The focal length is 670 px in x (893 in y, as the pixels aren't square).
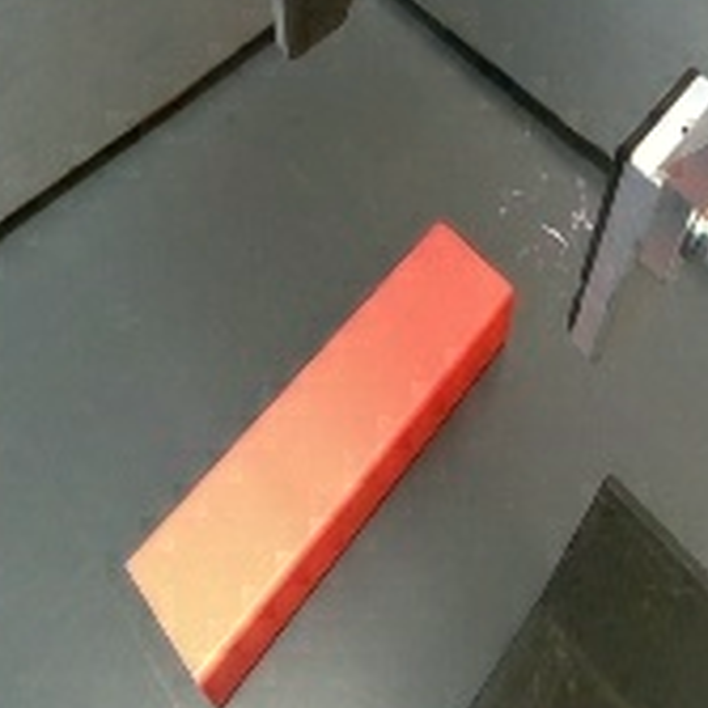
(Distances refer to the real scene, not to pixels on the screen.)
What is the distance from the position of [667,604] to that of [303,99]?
0.245m

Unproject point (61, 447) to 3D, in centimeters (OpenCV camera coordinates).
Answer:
(-11.2, 2.6, 26.5)

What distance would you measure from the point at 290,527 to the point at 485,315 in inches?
3.64

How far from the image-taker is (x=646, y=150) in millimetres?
105

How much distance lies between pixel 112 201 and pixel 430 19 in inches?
7.32

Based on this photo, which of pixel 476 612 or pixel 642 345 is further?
pixel 642 345

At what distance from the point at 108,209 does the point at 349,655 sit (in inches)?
7.54

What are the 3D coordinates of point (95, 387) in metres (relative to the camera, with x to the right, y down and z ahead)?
(-0.103, 0.010, 0.275)

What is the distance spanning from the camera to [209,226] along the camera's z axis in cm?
30.8

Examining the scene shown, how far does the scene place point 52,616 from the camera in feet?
0.780

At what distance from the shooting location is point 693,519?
238 millimetres

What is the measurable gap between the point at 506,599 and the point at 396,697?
45mm

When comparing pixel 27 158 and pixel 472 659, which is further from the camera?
pixel 27 158

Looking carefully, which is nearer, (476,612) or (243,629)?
(243,629)

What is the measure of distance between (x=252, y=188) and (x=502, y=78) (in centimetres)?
13.9

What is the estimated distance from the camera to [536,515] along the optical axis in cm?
24.3

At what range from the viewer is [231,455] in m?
0.231

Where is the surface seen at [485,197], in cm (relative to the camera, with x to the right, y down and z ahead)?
(6.2, -5.6, 30.8)

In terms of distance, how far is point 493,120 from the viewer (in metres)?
0.329

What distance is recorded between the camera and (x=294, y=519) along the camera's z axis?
0.220 meters

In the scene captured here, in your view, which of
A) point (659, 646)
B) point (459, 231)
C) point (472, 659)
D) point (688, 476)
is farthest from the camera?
point (459, 231)

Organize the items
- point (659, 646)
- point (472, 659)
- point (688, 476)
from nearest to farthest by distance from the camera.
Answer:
point (659, 646) → point (472, 659) → point (688, 476)

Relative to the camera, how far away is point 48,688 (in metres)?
0.228
